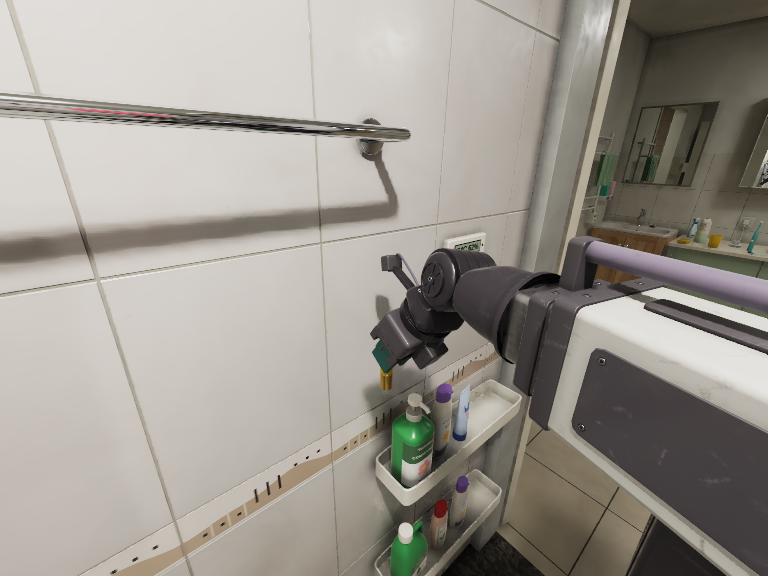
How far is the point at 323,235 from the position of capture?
0.475m

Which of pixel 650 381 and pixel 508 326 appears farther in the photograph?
pixel 508 326

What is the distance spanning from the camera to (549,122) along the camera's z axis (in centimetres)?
75.6

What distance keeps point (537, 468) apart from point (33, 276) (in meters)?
1.949

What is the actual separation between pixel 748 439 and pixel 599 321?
71 millimetres

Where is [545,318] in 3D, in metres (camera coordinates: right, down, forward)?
(0.108, 0.020, 0.221)

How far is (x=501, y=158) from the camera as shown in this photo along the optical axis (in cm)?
69.8

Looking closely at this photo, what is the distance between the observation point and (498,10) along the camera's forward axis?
1.865 feet

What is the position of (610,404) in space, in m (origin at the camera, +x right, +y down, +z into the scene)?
(0.123, 0.063, 0.180)

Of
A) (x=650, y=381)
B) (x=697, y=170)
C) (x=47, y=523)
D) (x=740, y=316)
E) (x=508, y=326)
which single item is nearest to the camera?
(x=650, y=381)

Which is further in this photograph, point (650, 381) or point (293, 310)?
point (293, 310)

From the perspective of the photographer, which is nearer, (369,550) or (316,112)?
(316,112)

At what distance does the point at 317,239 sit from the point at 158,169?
19.8 centimetres

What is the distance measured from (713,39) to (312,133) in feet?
13.348

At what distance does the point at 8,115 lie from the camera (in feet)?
0.669

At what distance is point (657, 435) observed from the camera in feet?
0.530

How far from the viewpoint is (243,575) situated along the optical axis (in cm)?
57.0

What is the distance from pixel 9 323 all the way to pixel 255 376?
25.0 cm

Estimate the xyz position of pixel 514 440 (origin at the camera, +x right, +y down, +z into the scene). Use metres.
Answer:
(0.461, 0.539, 1.171)

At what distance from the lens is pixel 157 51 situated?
0.305 meters

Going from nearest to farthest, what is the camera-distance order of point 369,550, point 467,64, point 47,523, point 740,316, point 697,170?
point 740,316, point 47,523, point 467,64, point 369,550, point 697,170

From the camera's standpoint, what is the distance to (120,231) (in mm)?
326

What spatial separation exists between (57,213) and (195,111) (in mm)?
162
